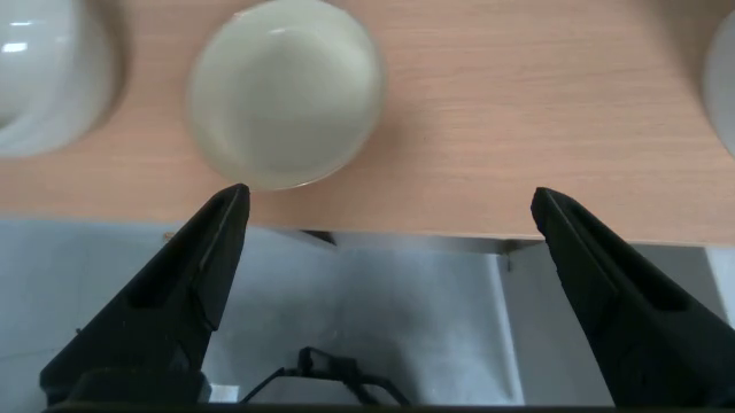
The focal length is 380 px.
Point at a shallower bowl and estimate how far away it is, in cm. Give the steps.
Location: (285, 93)
Opposite edges: (187, 95), (383, 95)
Size in pixels = 383 - 187 = 196 px
True size ≈ 14.7 cm
Distance = focal length · true size / size in pixels = 380 · 14.7 / 196 = 28.5 cm
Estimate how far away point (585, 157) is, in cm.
26.0
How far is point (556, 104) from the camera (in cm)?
26.8
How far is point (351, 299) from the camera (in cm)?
103.6
